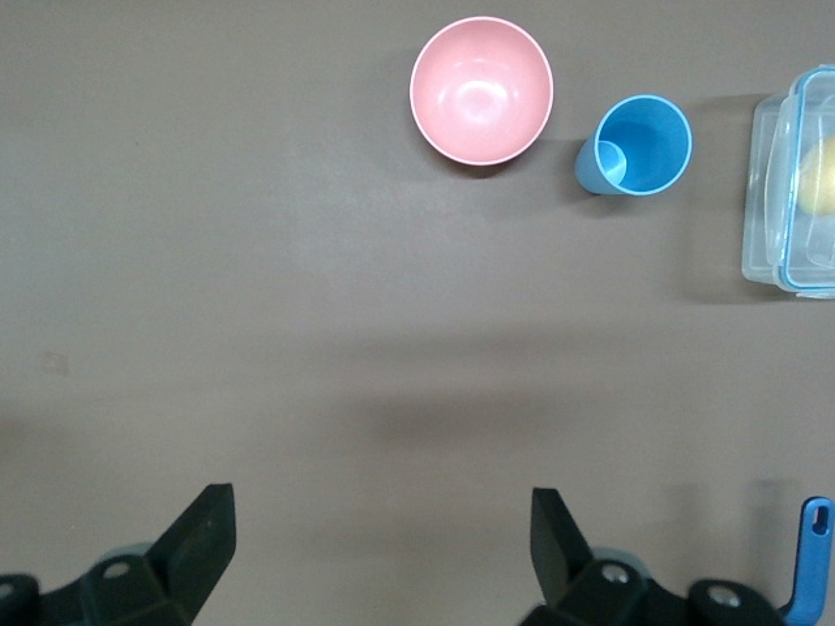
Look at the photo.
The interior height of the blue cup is 9.9 cm.
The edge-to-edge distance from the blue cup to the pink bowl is 3.9 cm.
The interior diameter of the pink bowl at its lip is 12.5 cm.
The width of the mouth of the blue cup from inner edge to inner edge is 7.7 cm.
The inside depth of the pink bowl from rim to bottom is 4.2 cm.
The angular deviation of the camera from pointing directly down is 6°.
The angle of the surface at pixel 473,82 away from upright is 74°.
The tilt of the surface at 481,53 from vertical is 43°.
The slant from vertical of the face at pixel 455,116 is 78°.
